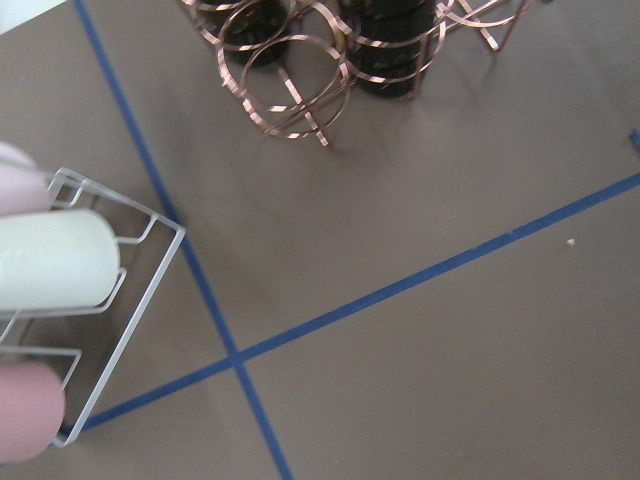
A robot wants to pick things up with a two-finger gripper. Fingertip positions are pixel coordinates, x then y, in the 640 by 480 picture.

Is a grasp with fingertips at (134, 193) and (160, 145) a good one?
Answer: No

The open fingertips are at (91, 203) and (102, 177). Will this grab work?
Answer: Yes

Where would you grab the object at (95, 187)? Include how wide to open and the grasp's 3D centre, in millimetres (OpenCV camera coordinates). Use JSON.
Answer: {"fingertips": [[103, 206], [116, 180]], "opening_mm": 28, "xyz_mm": [-198, -46, 438]}

